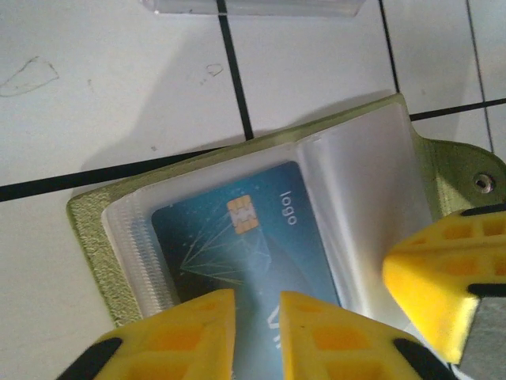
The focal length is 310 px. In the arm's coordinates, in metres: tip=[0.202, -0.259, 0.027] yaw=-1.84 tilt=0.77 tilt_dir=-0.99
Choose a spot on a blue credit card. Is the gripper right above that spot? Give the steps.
Blue credit card: pixel (237, 237)
Where the gripper would land: (245, 301)
Offset right in the image: about -0.002 m
Offset up in the image: about 0.020 m
Image right, in the arm's axes = (cos(yaw), sin(yaw)) = (cos(-1.84), sin(-1.84)) = (-0.266, -0.964)
Image up, in the arm's axes = (-sin(yaw), cos(yaw)) = (0.964, -0.266)
Move = offset right * image right + offset up * image up = -0.002 * (-0.266, -0.964) + 0.020 * (0.964, -0.266) = (0.020, -0.003) m
New position = tip + move = (0.202, -0.259) + (0.020, -0.003) = (0.222, -0.262) m
Distance to move = sqrt(0.020^2 + (-0.003)^2) = 0.02022 m
Lined up (within 0.02 m)? 0.02022 >= 0.02, so no
